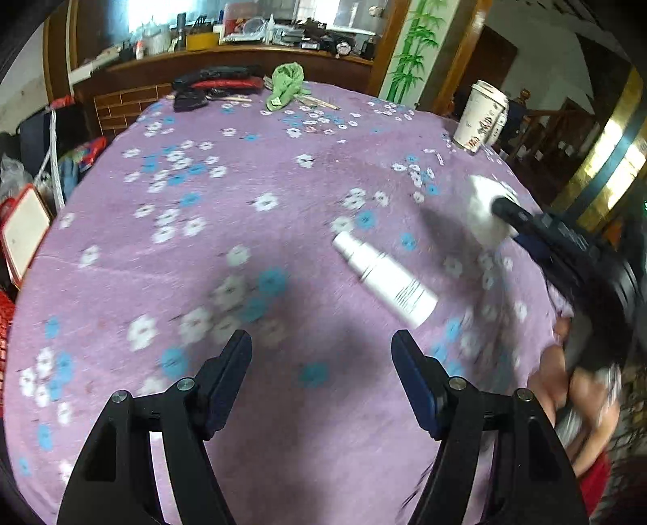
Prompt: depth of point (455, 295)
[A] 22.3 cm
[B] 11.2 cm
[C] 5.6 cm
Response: A

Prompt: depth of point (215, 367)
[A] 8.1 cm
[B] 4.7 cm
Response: A

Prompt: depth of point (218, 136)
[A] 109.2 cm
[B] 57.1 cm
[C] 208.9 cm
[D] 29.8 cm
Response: D

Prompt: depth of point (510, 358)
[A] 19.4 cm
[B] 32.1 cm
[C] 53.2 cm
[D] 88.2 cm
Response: A

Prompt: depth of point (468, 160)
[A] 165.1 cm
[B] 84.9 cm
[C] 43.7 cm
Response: C

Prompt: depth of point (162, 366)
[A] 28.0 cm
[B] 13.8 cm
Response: B

